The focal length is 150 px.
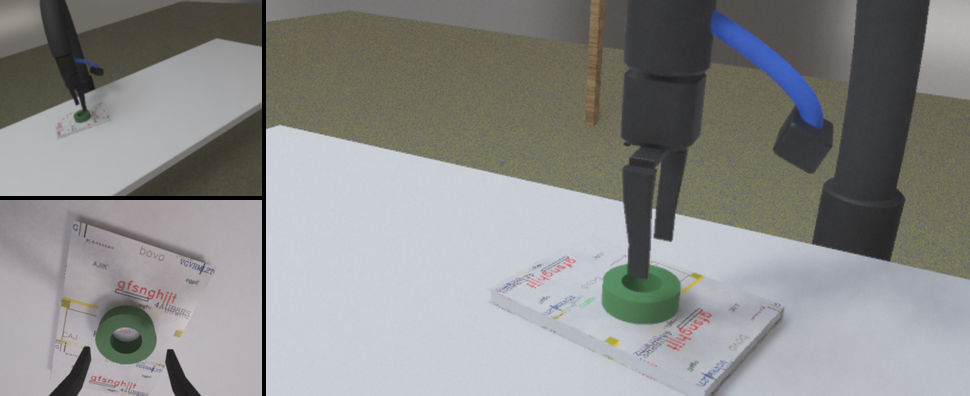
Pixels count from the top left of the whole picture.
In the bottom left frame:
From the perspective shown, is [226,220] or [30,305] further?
[30,305]

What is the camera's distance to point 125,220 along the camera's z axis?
0.446 ft

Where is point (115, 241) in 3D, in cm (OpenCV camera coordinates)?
(-1.4, -4.9, 13.1)

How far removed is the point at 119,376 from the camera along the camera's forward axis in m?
0.193

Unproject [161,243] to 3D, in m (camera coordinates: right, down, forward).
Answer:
(0.029, -0.052, 0.143)

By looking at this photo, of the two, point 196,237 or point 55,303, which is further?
point 55,303

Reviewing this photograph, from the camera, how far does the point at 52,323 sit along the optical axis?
178mm

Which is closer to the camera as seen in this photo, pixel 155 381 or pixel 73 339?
pixel 73 339

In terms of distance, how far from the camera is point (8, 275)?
6.13 inches

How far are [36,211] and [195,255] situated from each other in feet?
0.499

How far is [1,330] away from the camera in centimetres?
18.1

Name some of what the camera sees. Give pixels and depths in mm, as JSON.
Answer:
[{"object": "book", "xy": [112, 284], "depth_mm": 146}]

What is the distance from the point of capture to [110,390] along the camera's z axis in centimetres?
20.3

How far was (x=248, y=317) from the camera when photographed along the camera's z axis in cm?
17.4

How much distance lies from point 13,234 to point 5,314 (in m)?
0.092

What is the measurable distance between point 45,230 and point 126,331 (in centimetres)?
12.7

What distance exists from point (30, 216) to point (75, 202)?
44 mm

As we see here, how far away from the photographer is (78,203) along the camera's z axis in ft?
0.430
